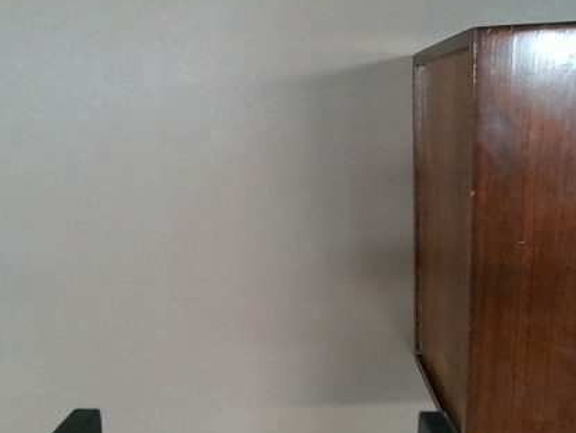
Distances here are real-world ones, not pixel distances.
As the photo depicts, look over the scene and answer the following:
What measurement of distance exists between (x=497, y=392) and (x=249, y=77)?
0.39 meters

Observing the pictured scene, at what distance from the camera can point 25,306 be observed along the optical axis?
0.64 meters

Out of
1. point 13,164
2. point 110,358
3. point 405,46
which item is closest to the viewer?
point 405,46

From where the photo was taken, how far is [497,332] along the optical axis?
40.7cm

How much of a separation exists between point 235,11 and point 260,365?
0.40 meters

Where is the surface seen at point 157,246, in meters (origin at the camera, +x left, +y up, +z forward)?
(0.151, -0.035, 0.622)

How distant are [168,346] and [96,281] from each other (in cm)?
11.5

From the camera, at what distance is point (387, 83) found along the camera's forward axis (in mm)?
579

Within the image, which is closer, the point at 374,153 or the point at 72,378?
the point at 374,153

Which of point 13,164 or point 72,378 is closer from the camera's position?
point 13,164

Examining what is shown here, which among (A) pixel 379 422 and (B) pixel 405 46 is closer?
(B) pixel 405 46

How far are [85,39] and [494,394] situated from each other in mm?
529

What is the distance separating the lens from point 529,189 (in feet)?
1.26

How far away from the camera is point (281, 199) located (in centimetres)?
60.7

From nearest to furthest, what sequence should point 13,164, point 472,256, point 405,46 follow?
point 472,256, point 405,46, point 13,164

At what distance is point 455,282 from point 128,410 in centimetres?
44.8

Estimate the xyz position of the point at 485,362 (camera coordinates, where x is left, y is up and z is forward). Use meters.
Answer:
(-0.153, -0.114, 0.412)

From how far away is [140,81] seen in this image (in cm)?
58.7

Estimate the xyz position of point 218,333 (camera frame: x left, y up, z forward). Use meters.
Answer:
(0.083, -0.141, 0.641)

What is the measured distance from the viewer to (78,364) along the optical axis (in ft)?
2.14

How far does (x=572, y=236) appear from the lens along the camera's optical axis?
39.1cm

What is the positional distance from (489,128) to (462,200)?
60 millimetres

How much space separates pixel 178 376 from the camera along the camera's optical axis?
65.3cm
